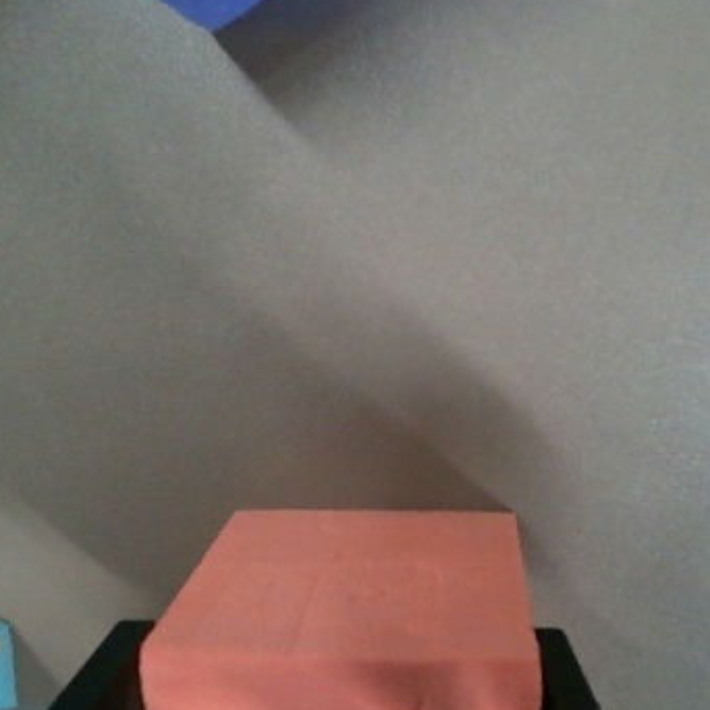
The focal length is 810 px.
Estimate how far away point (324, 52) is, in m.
0.16
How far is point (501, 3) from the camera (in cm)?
15.4
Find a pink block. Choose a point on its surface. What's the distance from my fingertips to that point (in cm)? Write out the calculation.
Where the fingertips would meet: at (340, 682), depth ≈ 16.4 cm
Pink block: at (339, 669), depth ≈ 11.8 cm
Forward = object depth − fingertip depth = 11.8 − 16.4 = -4.6 cm
Right of the fingertips ≈ 0.3 cm
Down from the fingertips ≈ -1.9 cm
Total distance = √(forward² + right² + down²) = √((-4.6)² + 0.3² + (-1.9)²) = 5.0 cm
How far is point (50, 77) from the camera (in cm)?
16.5
